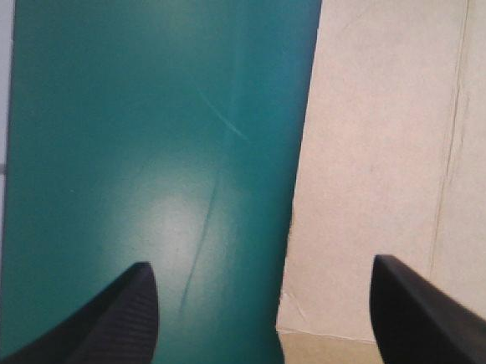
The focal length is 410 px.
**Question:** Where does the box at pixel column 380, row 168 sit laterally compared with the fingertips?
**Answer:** 84mm right

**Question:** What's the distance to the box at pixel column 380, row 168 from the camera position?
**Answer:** about 290mm

